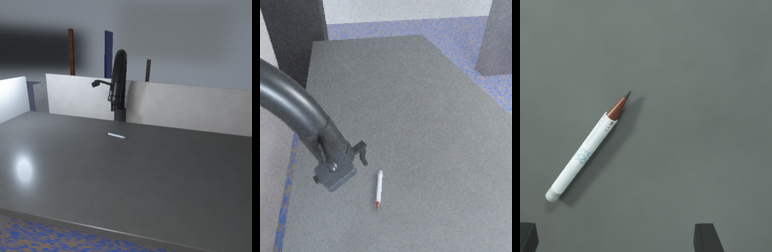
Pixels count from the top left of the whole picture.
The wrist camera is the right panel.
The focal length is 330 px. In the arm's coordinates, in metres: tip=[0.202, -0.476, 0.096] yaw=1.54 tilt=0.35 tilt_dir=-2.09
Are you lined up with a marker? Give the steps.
Marker: pixel (586, 150)
Going straight down, the gripper lands at: (673, 156)
Gap right in the image ≈ -0.069 m
Gap up in the image ≈ 0.001 m
Image right, in the arm's axes = (cos(yaw), sin(yaw)) = (cos(1.54), sin(1.54)) = (0.031, 1.000)
Image up, in the arm's axes = (-sin(yaw), cos(yaw)) = (-1.000, 0.031)
Move = gap right * image right + gap up * image up = -0.069 * (0.031, 1.000) + 0.001 * (-1.000, 0.031) = (-0.003, -0.069) m
Target = tip + move = (0.202, -0.476) + (-0.003, -0.069) = (0.199, -0.545) m
Distance to move = sqrt((-0.003)^2 + (-0.069)^2) = 0.069 m
Lined up (within 0.02 m)? 0.069 >= 0.02, so no
